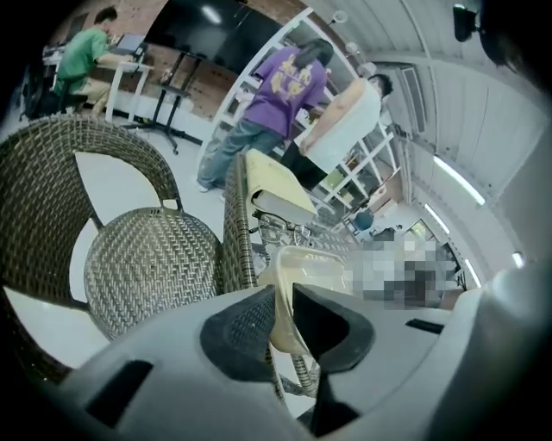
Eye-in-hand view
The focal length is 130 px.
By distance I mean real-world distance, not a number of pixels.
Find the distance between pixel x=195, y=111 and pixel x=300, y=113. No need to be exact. ~131 centimetres.
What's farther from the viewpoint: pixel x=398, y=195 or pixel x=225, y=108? Pixel x=398, y=195.
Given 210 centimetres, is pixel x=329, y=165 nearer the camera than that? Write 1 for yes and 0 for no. 1
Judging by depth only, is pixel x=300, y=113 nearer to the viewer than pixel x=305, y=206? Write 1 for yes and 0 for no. 0
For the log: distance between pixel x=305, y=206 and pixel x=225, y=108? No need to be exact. ~127 centimetres.
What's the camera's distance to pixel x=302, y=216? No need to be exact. ~27 centimetres.
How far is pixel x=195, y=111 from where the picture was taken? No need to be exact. ~118 centimetres.
